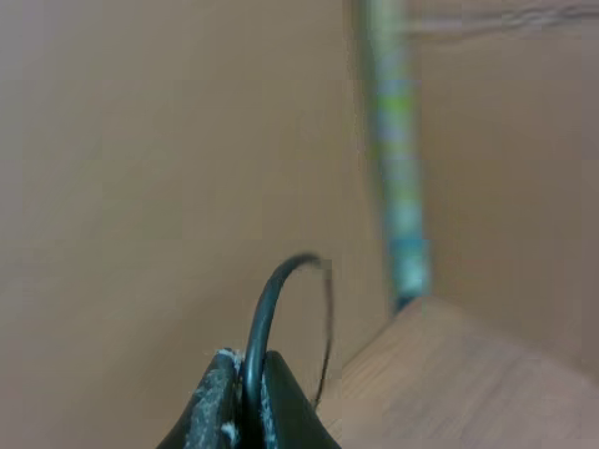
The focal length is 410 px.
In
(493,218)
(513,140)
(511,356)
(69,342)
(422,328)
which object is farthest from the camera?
(422,328)

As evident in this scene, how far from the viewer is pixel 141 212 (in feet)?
1.105

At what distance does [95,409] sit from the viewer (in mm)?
361

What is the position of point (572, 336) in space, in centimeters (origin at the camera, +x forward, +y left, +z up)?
(55.3, -34.7, -14.3)

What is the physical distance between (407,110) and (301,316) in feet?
0.962

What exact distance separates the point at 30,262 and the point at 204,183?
0.515ft

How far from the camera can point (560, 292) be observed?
522 mm

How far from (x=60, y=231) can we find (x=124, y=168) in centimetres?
6.9

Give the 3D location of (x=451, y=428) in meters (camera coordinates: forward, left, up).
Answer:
(0.525, -0.188, -0.255)

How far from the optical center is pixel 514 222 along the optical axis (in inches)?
20.07

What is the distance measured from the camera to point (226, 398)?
0.068 m

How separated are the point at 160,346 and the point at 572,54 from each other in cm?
45.3

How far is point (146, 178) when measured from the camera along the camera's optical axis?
330 mm

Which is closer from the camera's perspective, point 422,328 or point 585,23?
point 585,23

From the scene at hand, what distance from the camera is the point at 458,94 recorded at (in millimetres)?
459

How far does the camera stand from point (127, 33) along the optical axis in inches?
11.32

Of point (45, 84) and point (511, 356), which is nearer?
point (45, 84)
